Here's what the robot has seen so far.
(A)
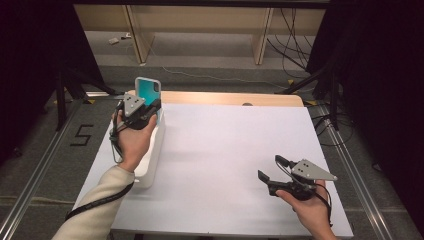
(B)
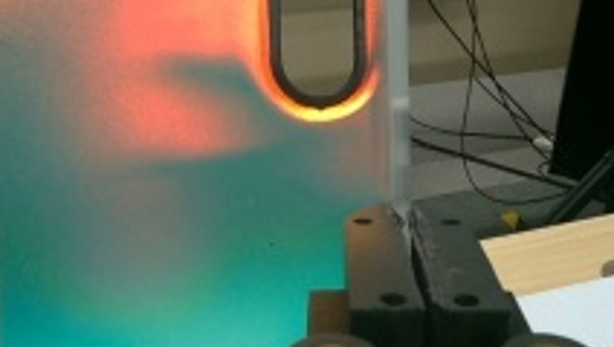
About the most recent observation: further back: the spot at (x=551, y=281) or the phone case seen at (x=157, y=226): spot at (x=551, y=281)
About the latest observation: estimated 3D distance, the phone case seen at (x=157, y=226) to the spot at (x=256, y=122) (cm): 2.9
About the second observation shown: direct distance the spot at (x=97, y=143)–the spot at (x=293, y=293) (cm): 5.0
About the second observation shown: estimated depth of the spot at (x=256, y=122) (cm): 12.9
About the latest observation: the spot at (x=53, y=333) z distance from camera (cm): 12.8
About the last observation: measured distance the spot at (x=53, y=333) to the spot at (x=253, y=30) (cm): 7.3
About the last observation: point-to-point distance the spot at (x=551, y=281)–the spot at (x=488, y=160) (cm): 145.5
